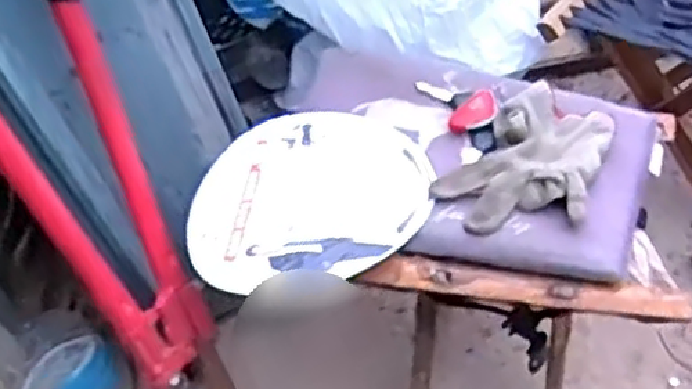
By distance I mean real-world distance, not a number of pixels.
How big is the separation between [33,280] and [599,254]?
0.685 metres

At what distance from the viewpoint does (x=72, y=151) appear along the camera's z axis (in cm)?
80.0

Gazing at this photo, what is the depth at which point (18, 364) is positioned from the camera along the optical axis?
984 millimetres

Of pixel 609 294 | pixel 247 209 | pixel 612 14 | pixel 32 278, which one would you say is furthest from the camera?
pixel 32 278

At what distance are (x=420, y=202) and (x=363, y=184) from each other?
0.194ft

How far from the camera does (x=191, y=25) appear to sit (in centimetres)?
81.6

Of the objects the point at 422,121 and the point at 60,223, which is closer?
the point at 60,223

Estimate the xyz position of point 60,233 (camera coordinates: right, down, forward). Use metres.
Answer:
(-0.215, 0.031, 0.720)

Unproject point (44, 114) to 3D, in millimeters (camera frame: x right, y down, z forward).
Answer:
(-237, -63, 762)

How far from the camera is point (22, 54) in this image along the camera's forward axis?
0.769 metres

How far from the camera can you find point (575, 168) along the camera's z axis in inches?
27.82

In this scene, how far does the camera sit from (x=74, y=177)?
78.2 centimetres

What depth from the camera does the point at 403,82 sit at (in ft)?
2.845

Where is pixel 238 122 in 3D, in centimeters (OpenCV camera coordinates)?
(-10.1, -7.0, 89.2)

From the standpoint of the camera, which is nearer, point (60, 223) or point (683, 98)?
point (60, 223)

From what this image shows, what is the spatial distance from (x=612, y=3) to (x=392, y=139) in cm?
34.2

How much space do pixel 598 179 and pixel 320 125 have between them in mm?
266

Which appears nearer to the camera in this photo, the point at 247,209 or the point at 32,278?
the point at 247,209

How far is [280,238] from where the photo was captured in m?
0.719

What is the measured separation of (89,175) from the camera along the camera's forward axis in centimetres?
82.0

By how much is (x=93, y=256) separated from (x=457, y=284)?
29.1 cm

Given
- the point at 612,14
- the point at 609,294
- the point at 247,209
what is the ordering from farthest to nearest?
the point at 612,14 > the point at 247,209 > the point at 609,294

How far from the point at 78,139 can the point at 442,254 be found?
343mm
